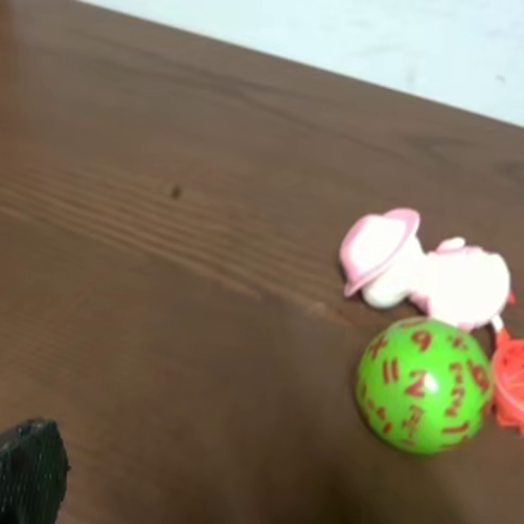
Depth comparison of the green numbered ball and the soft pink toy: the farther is the soft pink toy.
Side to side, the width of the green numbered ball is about 6.2cm.
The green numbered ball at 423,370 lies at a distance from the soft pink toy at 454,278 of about 10.1cm.
